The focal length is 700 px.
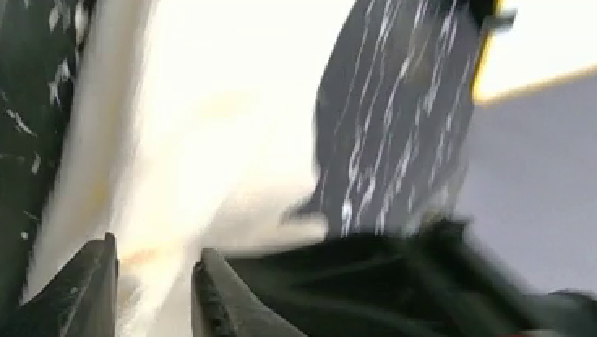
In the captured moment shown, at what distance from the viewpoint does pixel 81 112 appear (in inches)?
7.49

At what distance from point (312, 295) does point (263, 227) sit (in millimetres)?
66

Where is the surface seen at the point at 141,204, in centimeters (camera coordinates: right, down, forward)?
(-5.0, 1.2, 21.9)

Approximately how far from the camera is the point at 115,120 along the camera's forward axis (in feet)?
0.626

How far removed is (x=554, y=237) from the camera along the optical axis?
0.904 meters

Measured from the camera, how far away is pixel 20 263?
0.629 ft

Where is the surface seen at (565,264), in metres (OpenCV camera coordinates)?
(0.310, 0.115, 0.912)

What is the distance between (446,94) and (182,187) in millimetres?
476

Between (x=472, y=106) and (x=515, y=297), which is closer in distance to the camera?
(x=515, y=297)

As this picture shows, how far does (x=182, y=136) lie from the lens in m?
0.228

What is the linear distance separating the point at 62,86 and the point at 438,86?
0.481 metres

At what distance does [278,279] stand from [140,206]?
80 mm

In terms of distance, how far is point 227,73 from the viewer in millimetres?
242

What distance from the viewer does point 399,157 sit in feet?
1.966

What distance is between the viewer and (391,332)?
9.17 inches

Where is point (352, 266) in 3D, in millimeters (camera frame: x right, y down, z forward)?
(19, 38, 281)

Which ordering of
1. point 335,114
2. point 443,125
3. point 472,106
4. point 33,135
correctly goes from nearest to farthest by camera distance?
point 33,135 < point 335,114 < point 443,125 < point 472,106

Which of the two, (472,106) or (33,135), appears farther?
(472,106)

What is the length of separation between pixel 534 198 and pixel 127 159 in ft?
2.513

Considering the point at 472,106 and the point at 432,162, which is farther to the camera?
the point at 472,106

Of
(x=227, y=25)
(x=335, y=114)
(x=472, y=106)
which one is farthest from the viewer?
(x=472, y=106)

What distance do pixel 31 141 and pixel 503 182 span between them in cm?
79.1

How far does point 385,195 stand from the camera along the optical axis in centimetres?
60.5
